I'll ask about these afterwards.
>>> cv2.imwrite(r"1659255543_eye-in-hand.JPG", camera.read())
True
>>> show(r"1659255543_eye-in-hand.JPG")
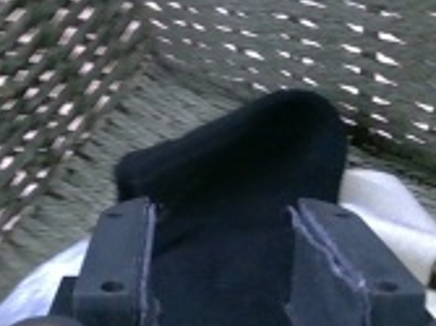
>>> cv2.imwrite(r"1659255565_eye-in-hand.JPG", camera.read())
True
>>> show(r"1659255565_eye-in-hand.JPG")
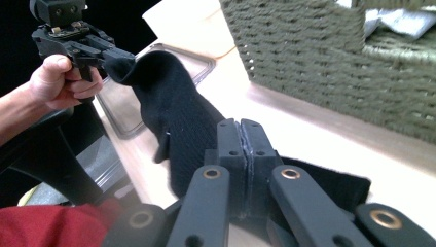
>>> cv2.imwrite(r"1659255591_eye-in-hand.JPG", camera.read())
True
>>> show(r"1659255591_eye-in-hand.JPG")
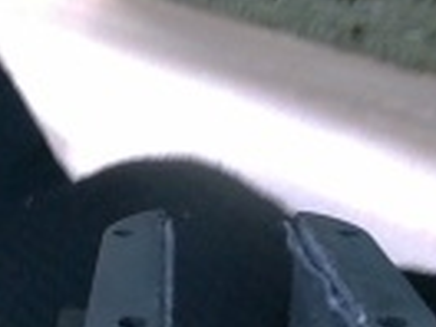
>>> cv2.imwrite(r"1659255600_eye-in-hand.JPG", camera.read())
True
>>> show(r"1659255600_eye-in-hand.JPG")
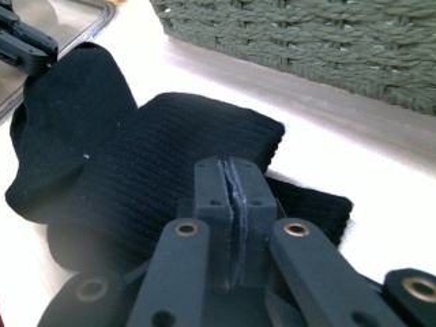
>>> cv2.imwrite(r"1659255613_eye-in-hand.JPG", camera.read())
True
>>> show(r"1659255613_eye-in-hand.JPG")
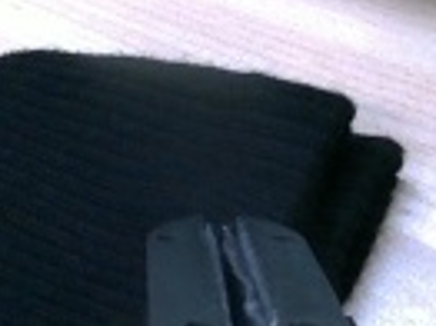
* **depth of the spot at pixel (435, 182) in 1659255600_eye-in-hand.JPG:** 4.7 in
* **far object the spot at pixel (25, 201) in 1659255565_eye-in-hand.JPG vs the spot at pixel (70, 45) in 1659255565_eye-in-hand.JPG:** the spot at pixel (25, 201) in 1659255565_eye-in-hand.JPG
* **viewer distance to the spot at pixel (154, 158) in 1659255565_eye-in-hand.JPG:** 11.0 in
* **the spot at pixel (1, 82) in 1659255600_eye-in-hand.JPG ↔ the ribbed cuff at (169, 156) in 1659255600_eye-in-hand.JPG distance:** 11.1 in
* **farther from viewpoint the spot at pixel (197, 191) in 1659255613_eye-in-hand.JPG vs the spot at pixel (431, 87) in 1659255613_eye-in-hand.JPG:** the spot at pixel (431, 87) in 1659255613_eye-in-hand.JPG
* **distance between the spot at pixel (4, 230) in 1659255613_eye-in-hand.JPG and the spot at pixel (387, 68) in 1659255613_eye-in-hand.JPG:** 3.1 in
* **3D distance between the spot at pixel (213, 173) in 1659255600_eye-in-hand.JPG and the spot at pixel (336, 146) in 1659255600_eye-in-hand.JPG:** 2.9 in
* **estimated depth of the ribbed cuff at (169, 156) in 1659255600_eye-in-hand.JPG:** 4.7 in
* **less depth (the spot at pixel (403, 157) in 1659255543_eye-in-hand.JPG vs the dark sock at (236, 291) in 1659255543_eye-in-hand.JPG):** the dark sock at (236, 291) in 1659255543_eye-in-hand.JPG
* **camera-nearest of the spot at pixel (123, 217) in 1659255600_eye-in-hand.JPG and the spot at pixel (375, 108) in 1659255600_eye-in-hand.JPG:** the spot at pixel (123, 217) in 1659255600_eye-in-hand.JPG
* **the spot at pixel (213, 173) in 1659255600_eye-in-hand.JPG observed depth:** 3.6 in
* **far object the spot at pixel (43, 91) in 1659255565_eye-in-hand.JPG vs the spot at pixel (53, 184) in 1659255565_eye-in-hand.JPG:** the spot at pixel (53, 184) in 1659255565_eye-in-hand.JPG
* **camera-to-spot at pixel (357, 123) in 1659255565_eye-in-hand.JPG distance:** 7.8 in
